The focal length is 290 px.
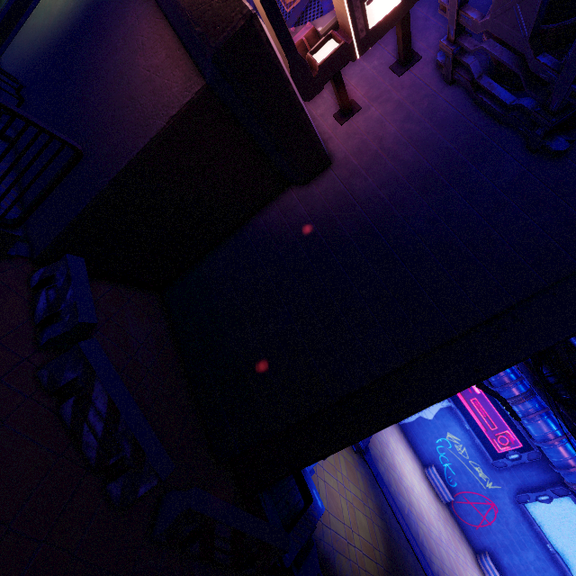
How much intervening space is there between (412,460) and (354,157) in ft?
71.6

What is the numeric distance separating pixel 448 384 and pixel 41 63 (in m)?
12.0

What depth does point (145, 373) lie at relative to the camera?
623cm

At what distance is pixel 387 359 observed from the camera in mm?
5301

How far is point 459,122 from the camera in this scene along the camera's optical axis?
557cm

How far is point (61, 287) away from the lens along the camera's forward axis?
5.07m

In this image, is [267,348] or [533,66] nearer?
[533,66]

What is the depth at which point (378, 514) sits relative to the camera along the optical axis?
1134 cm

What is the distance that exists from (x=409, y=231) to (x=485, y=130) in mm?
2263

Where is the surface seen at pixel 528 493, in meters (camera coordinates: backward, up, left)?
(-18.73, -13.38, -15.66)

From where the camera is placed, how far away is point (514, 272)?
187 inches

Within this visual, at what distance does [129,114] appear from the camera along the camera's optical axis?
16.7ft

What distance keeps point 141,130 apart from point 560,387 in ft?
39.0

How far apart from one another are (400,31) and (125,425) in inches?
337

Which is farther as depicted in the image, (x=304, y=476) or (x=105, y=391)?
(x=304, y=476)

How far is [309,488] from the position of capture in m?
7.92

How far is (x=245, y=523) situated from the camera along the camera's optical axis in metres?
5.05

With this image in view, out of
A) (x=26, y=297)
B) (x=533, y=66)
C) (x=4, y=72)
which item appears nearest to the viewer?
(x=533, y=66)

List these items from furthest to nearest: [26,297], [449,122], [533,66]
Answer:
[449,122] > [26,297] > [533,66]

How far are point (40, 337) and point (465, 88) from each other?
899 cm

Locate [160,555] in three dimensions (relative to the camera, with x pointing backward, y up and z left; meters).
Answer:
(-4.51, -4.19, 1.99)

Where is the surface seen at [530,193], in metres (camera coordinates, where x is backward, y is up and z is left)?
(-4.86, 1.60, -4.09)

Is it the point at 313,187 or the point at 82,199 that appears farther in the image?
the point at 313,187
